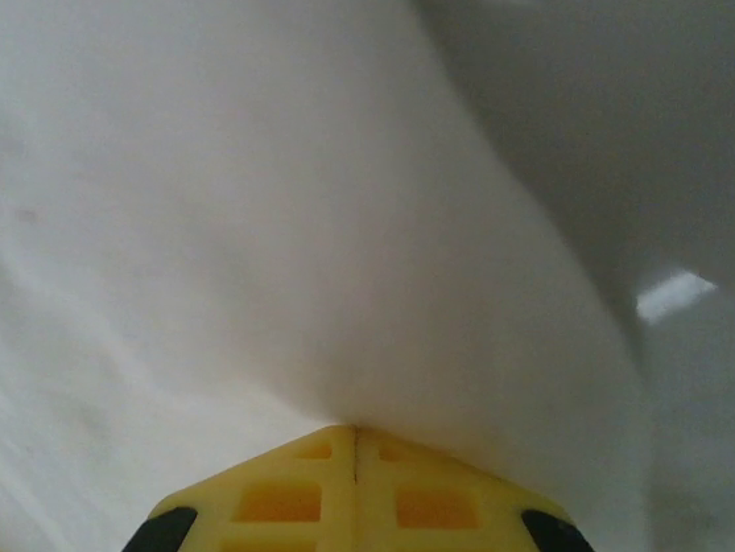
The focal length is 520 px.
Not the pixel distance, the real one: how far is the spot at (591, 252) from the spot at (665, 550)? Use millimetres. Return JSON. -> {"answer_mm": 63}
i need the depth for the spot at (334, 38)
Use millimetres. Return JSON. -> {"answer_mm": 63}
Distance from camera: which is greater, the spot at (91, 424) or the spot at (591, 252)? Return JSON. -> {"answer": "spot at (91, 424)"}
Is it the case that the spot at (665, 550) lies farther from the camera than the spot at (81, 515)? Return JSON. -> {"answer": false}
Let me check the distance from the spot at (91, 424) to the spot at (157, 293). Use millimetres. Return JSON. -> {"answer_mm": 88}
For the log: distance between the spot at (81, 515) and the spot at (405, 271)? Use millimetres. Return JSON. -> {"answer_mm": 249}
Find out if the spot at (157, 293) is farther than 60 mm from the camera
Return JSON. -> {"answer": true}
